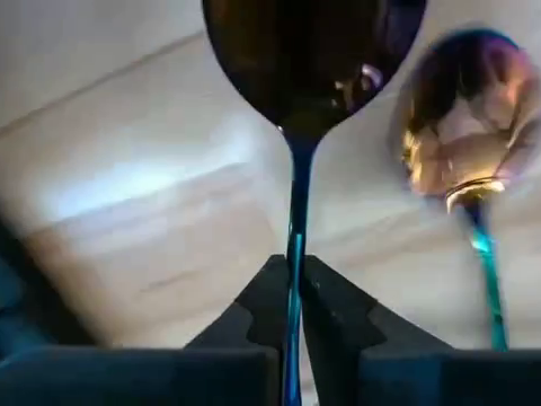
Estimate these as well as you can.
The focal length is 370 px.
<question>I'm trying to figure out if point (519, 382) or point (191, 287) is closer to the camera. Which?</question>
<answer>point (519, 382)</answer>
<question>Which of point (382, 257) and point (277, 296) is at the greater distance from the camera?</question>
<answer>point (382, 257)</answer>
<question>Point (268, 65) vs point (52, 181), which is nearer the lens?</question>
<answer>point (268, 65)</answer>
